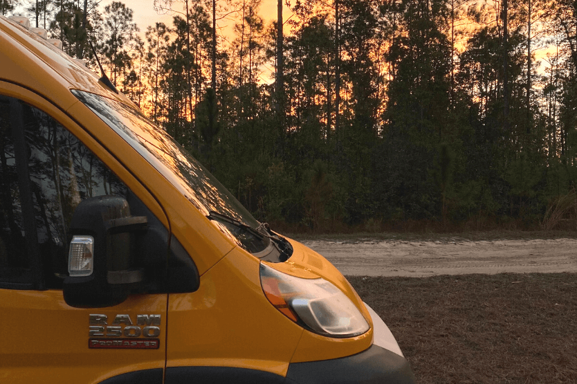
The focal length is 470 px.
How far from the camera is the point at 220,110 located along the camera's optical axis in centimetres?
1656

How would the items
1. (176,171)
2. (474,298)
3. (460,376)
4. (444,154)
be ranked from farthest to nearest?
(444,154), (474,298), (460,376), (176,171)

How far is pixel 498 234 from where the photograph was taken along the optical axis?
12430mm

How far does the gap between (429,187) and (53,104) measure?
16.6 meters

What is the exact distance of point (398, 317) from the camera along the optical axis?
543cm

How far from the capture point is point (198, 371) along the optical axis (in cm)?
150

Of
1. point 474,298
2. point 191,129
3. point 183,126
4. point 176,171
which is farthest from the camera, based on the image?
point 183,126

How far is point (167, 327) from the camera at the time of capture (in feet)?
4.94

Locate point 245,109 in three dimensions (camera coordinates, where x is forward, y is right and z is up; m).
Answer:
(19.33, -1.78, 3.40)

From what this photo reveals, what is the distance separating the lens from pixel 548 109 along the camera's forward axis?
35.7 meters

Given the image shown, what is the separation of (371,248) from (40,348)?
936cm

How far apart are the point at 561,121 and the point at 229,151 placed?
16862 millimetres

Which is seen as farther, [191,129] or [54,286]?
[191,129]

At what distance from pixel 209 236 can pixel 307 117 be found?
1786 centimetres

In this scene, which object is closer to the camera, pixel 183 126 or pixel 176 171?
pixel 176 171

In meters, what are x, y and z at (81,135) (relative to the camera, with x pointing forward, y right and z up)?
(1.58, -0.70, 0.19)

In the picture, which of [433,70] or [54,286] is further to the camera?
[433,70]

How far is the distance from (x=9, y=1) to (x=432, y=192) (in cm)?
2733

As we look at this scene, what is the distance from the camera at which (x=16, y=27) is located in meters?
1.89

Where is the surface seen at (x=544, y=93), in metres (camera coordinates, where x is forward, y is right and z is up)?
(31.91, 17.41, 6.74)

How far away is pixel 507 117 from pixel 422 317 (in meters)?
17.9

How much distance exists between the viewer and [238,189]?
1609 cm

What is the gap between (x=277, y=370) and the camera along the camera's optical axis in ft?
5.00
